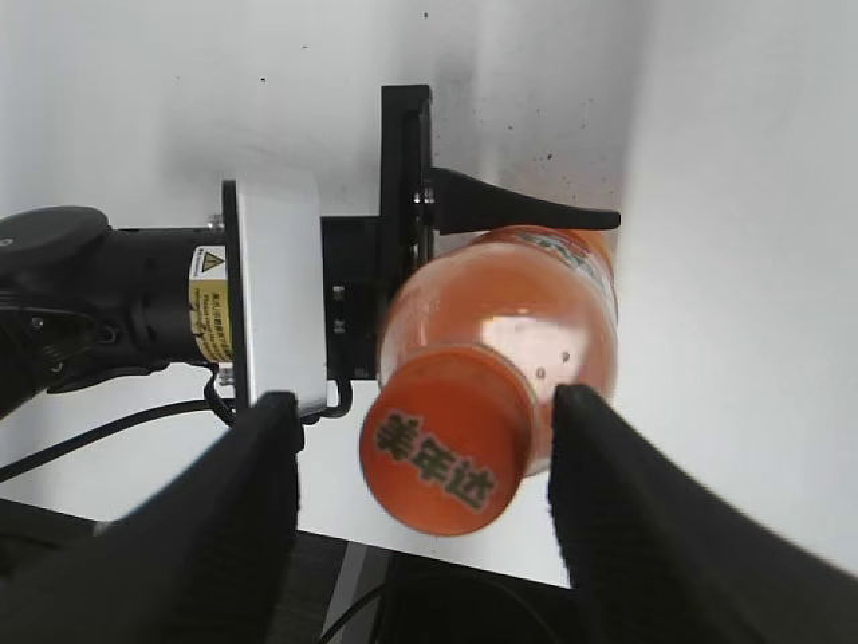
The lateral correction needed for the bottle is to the right.
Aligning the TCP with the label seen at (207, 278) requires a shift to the left.
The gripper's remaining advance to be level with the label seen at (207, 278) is eleven centimetres.
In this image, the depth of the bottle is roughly thirteen centimetres.
